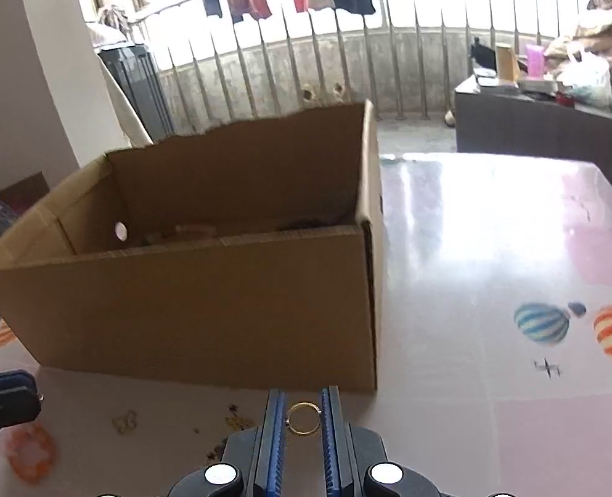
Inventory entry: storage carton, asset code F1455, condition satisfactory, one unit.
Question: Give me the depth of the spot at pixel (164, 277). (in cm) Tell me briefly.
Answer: Estimated at 16.6 cm.

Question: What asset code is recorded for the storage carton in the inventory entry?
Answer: F1455

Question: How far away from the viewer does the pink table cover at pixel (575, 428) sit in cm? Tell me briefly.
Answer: Estimated at 15.0 cm.

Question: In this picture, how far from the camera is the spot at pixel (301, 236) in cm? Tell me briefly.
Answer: Estimated at 14.3 cm.

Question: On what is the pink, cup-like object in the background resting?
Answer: On a grey piece of furniture

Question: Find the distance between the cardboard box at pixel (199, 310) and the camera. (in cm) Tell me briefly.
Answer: About 17.8 cm from the camera.

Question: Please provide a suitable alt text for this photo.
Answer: An open cardboard box stands on a shiny patterned surface in front of a gripper, with a barred railing in the bright background.

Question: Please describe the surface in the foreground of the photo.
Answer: The foreground surface is a glossy, pale white and pink covering printed with colourful designs, including hot-air balloons.

